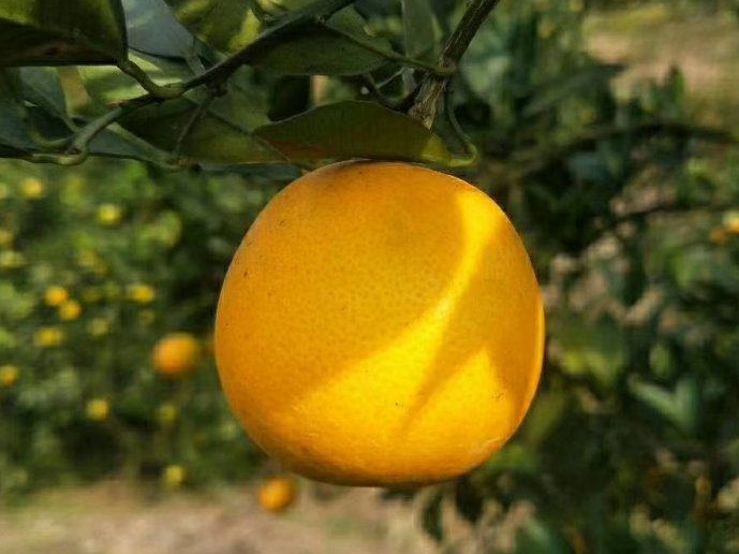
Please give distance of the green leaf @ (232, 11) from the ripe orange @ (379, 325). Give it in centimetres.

7.9 centimeters.

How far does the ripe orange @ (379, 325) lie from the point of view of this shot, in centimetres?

35.4 centimeters.

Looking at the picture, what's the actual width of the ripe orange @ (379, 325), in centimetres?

7.4 centimeters.

